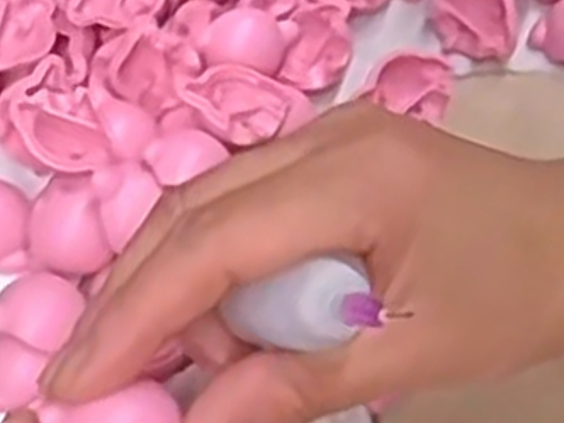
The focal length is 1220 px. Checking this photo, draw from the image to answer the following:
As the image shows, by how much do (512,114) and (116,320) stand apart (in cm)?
20.8

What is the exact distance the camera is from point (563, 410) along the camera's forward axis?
373 mm

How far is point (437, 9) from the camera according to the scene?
423 millimetres

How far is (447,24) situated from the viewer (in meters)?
0.423

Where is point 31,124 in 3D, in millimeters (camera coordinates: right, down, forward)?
(-78, -27, 383)

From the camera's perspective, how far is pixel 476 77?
1.387 ft

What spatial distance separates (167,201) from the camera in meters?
0.275

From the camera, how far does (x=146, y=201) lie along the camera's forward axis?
37.2 centimetres

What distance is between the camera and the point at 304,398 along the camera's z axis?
27.3cm

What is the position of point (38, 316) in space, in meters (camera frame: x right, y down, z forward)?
(-0.072, 0.031, 0.367)

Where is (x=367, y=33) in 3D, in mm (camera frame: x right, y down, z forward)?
(31, -64, 434)

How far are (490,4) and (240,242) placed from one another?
194 mm

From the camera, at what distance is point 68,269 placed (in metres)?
0.383

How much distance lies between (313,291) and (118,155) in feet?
0.483

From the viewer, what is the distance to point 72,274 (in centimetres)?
38.3
